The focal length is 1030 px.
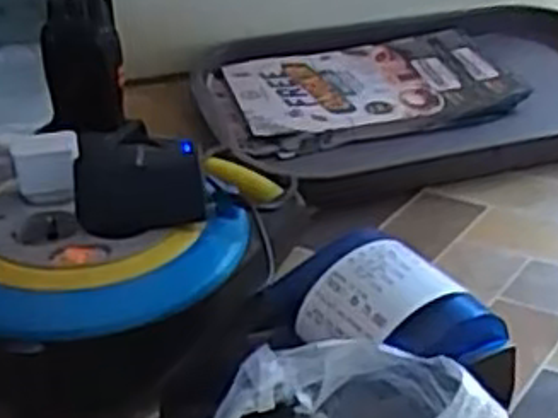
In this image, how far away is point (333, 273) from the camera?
1.785 ft

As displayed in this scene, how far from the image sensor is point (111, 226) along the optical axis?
60.1 centimetres

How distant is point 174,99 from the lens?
0.915 meters

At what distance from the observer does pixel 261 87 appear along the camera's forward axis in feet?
2.941

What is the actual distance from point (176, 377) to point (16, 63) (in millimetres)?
456

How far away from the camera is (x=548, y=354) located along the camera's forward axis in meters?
0.623

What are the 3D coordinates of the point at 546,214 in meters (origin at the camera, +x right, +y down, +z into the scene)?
(0.200, 0.005, 0.760)

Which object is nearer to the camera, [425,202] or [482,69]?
[425,202]

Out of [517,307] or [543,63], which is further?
[543,63]

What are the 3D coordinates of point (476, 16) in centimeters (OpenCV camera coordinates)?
(19.9, -19.5, 101.9)

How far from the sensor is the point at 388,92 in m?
0.891

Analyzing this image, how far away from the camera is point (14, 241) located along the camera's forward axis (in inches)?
24.19

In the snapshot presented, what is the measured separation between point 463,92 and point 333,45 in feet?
0.509

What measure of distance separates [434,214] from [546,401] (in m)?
0.200

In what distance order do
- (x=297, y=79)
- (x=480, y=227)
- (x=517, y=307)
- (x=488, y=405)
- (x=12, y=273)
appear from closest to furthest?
1. (x=488, y=405)
2. (x=12, y=273)
3. (x=517, y=307)
4. (x=480, y=227)
5. (x=297, y=79)

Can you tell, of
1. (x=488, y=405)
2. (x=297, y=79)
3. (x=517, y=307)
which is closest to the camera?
(x=488, y=405)

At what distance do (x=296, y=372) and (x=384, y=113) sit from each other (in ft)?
1.512

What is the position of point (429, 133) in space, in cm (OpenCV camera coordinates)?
(12.5, -6.2, 85.8)

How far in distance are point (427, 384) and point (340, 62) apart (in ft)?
1.798

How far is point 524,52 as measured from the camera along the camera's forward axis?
98.4cm

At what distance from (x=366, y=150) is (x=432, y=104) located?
8.4cm

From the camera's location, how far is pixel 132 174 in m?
0.596
